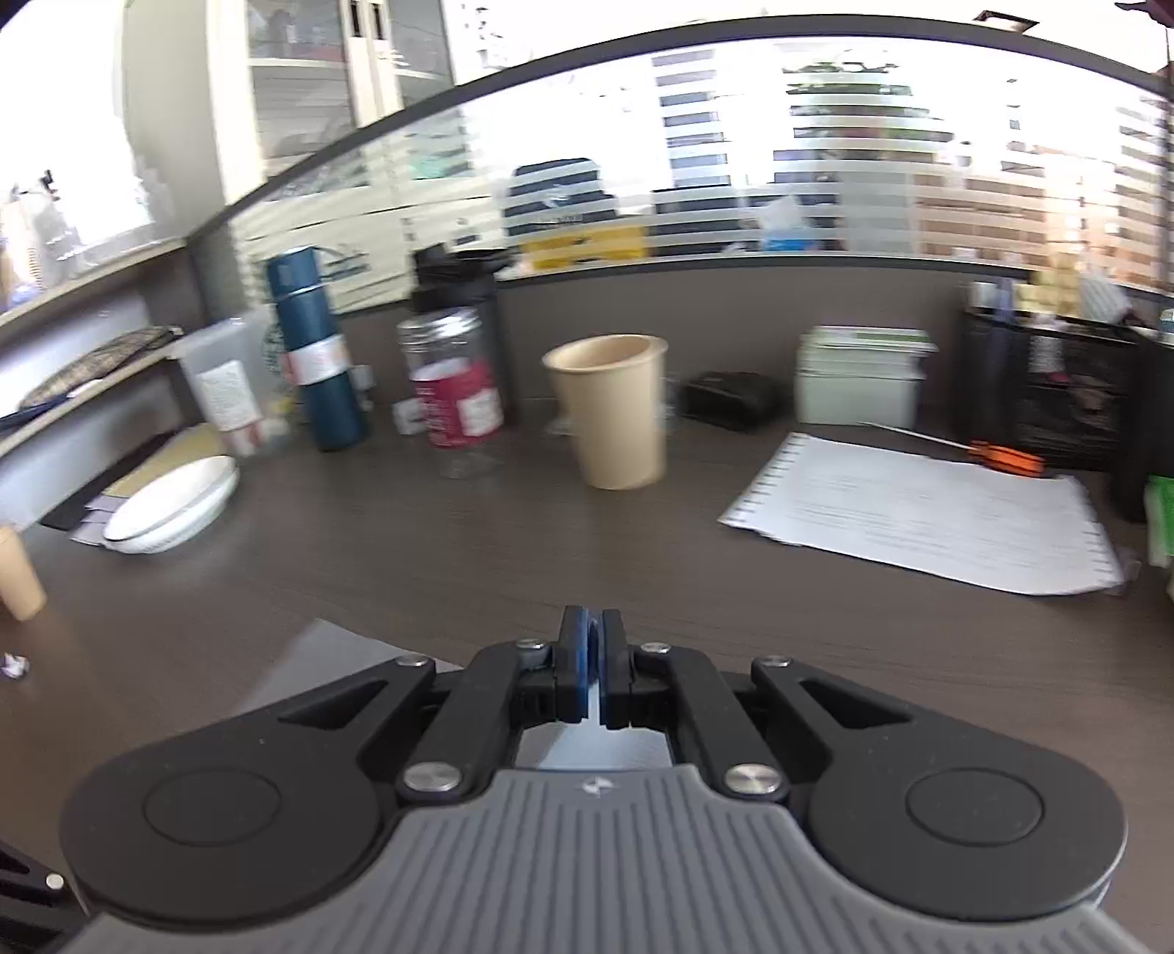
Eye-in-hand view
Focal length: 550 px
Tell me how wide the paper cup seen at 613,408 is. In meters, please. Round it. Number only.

0.07

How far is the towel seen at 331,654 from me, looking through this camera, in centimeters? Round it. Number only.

27

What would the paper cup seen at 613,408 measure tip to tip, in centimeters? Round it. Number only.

11

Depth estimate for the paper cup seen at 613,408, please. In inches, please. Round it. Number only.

14

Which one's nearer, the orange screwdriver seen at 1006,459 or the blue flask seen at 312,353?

orange screwdriver

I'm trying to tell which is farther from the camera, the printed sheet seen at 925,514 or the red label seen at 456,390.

red label

